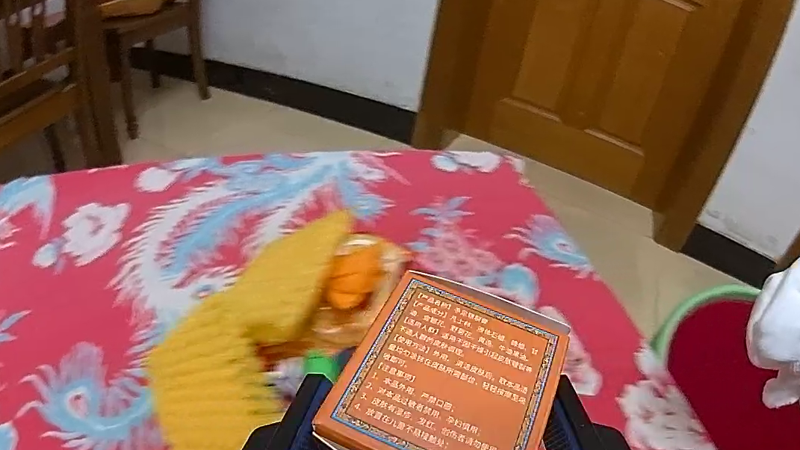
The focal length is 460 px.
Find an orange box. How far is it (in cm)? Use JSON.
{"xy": [428, 430], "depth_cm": 8.6}
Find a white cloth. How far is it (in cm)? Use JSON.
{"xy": [793, 333], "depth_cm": 16.4}
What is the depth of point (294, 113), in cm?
163.7
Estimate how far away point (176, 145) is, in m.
1.369
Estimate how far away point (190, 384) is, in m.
0.165
